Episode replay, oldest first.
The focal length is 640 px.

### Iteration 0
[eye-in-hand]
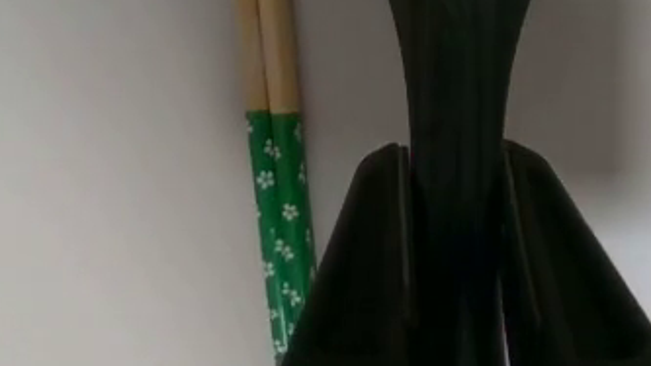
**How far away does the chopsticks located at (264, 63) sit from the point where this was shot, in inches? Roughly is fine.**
Somewhere near 7 inches.

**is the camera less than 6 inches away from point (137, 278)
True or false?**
false

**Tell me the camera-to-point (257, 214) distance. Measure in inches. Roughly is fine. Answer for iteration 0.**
Depth: 8 inches.


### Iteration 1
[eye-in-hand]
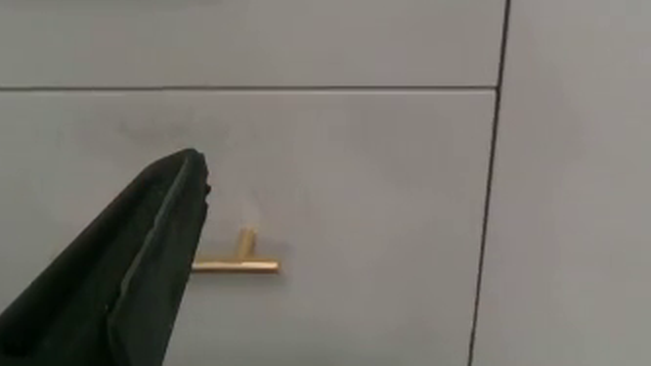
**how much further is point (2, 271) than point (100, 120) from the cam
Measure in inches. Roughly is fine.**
Point (2, 271) is farther by 4 inches.

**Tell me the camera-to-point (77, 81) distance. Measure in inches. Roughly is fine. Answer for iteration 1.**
Its depth is about 14 inches.

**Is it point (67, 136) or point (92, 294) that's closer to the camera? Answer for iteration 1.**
Point (92, 294) is closest.

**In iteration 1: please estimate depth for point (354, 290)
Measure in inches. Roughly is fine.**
Its depth is about 18 inches.

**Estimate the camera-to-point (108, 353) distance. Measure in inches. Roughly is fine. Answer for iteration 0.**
9 inches.

